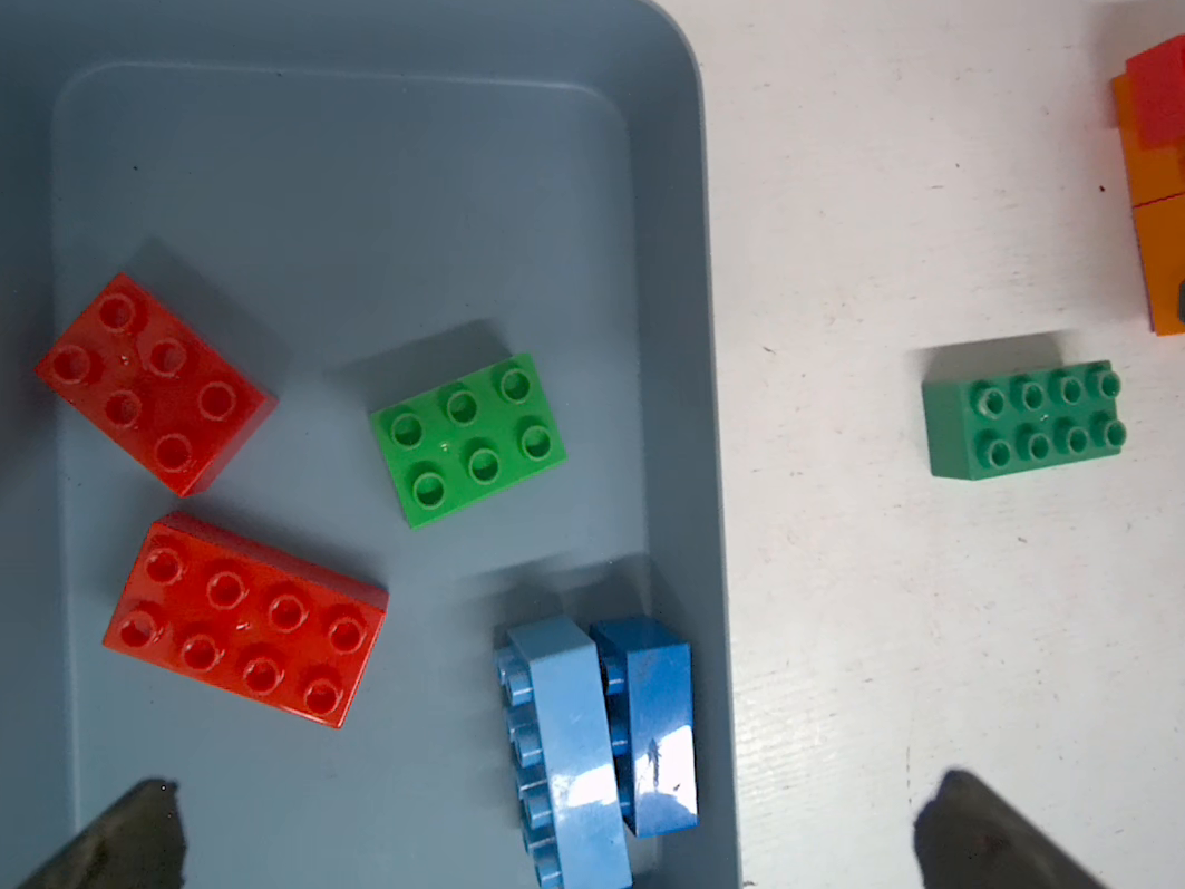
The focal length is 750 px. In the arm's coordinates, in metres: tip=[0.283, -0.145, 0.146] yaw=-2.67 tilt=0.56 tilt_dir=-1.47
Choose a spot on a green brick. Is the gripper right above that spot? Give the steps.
Green brick: pixel (470, 437)
Spot straight below the gripper: (460, 591)
Offset right in the image ≈ 0.001 m
Offset up in the image ≈ 0.043 m
Image right, in the arm's axes = (cos(yaw), sin(yaw)) = (cos(-2.67), sin(-2.67)) = (-0.891, -0.454)
Image up, in the arm's axes = (-sin(yaw), cos(yaw)) = (0.454, -0.891)
Move = offset right × image right + offset up × image up = 0.001 × (-0.891, -0.454) + 0.043 × (0.454, -0.891) = (0.019, -0.039) m
Target = tip + move = (0.283, -0.145) + (0.019, -0.039) = (0.302, -0.184) m
Distance to move = √(0.019² + (-0.039)²) = 0.043 m
Lined up (within 0.02 m)? 0.043 ≥ 0.02, so no
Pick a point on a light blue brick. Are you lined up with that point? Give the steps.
Light blue brick: pixel (544, 660)
Spot straight below the gripper: (460, 591)
Offset right in the image ≈ 0.020 m
Offset up in the image ≈ -0.012 m
Image right, in the arm's axes = (cos(yaw), sin(yaw)) = (cos(-2.67), sin(-2.67)) = (-0.891, -0.454)
Image up, in the arm's axes = (-sin(yaw), cos(yaw)) = (0.454, -0.891)
Move = offset right × image right + offset up × image up = 0.020 × (-0.891, -0.454) + (-0.012) × (0.454, -0.891) = (-0.023, 0.002) m
Target = tip + move = (0.283, -0.145) + (-0.023, 0.002) = (0.260, -0.143) m
Distance to move = √((-0.023)² + 0.002²) = 0.023 m
Lined up (within 0.02 m)? 0.023 ≥ 0.02, so no
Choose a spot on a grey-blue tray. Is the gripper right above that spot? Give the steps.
Grey-blue tray: pixel (388, 167)
Spot straight below the gripper: (460, 591)
Offset right in the image ≈ -0.022 m
Offset up in the image ≈ 0.120 m
Image right, in the arm's axes = (cos(yaw), sin(yaw)) = (cos(-2.67), sin(-2.67)) = (-0.891, -0.454)
Image up, in the arm's axes = (-sin(yaw), cos(yaw)) = (0.454, -0.891)
Move = offset right × image right + offset up × image up = -0.022 × (-0.891, -0.454) + 0.120 × (0.454, -0.891) = (0.074, -0.097) m
Target = tip + move = (0.283, -0.145) + (0.074, -0.097) = (0.357, -0.242) m
Distance to move = √(0.074² + (-0.097)²) = 0.122 m
Lined up (within 0.02 m)? 0.122 ≥ 0.02, so no
